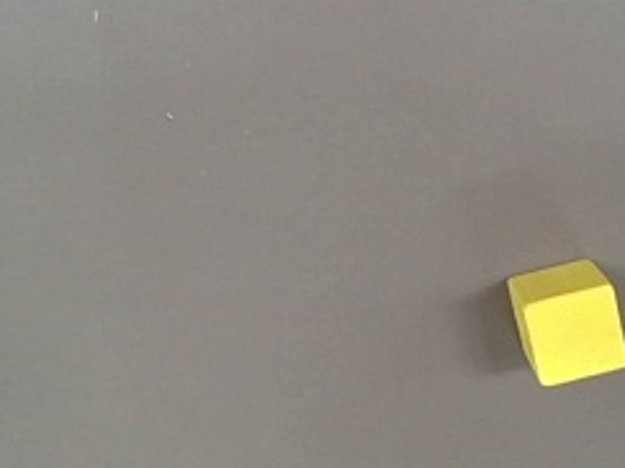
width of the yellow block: 5.4cm.
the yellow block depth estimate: 53.2cm.
